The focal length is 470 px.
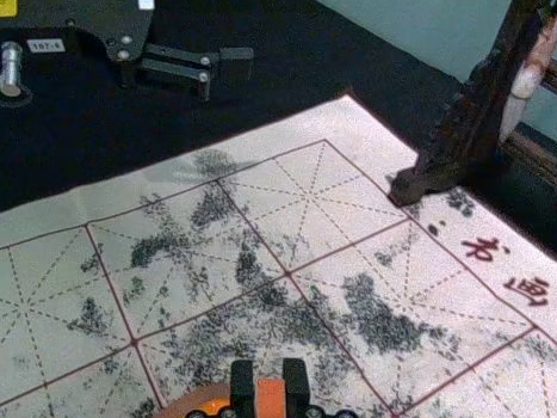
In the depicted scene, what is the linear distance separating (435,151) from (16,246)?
279 mm

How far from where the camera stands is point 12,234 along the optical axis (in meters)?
0.30

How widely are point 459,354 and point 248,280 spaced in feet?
0.40

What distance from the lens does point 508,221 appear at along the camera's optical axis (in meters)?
0.32

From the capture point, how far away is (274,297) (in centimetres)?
27.6

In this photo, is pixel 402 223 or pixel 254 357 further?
pixel 402 223

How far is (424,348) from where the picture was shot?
256 millimetres

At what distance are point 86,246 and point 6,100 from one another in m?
0.10

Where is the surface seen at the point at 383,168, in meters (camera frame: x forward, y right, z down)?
(0.360, 0.078, -0.030)

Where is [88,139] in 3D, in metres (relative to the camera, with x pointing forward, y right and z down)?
(0.374, -0.155, -0.057)

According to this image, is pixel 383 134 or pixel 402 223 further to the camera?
pixel 383 134

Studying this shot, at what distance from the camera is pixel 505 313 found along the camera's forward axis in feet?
0.89

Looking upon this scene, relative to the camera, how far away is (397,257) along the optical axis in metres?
0.30

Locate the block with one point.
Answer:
(272, 405)

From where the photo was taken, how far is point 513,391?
239 mm

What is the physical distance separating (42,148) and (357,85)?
0.28m

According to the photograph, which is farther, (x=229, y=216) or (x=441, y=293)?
(x=229, y=216)

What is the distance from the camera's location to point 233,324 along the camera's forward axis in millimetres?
262
